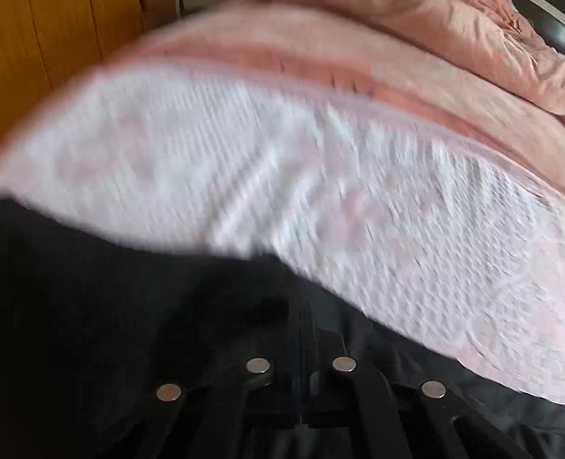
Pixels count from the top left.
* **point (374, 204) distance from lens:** 24 cm
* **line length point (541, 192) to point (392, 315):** 33 cm
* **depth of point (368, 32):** 62 cm
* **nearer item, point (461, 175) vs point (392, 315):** point (392, 315)
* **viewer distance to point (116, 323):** 16 cm
